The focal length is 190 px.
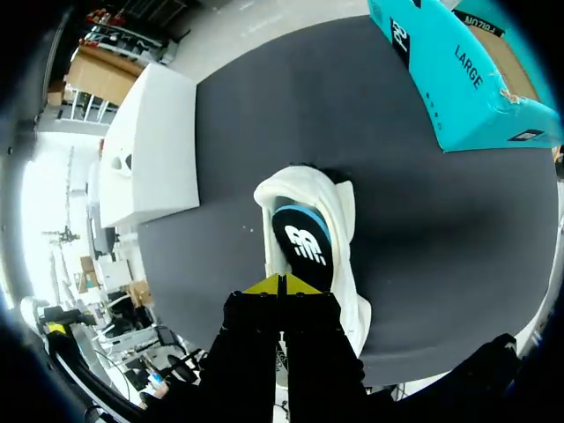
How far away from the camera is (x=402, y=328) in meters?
0.188

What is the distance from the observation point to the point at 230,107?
301mm

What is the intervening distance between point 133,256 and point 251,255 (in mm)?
3278

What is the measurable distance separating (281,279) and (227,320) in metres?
0.042

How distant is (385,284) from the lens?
0.667ft

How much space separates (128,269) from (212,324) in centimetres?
347.9

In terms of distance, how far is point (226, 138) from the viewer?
304 mm

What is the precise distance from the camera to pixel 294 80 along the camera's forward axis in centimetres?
24.6

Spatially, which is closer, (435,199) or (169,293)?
(435,199)

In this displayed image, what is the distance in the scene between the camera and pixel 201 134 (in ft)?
1.095

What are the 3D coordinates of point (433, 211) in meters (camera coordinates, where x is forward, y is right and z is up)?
(0.175, 0.186, -0.005)

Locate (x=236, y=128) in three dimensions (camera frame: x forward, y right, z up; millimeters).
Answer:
(294, -79, 136)

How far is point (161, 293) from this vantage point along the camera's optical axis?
45.1 centimetres

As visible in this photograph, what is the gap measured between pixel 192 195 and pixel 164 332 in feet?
5.945

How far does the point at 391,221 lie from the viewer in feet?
0.658

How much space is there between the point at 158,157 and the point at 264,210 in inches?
8.88

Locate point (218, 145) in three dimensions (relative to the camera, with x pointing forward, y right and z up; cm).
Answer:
(31.3, -11.7, 11.2)

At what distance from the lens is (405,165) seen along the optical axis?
189 mm

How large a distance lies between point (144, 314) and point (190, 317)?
81.58 inches

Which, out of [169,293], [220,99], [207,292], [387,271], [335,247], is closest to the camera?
[335,247]

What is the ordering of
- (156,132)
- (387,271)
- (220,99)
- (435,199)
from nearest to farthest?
1. (435,199)
2. (387,271)
3. (156,132)
4. (220,99)

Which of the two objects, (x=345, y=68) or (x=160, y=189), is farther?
(x=160, y=189)

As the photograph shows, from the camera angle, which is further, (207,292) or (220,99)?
(207,292)
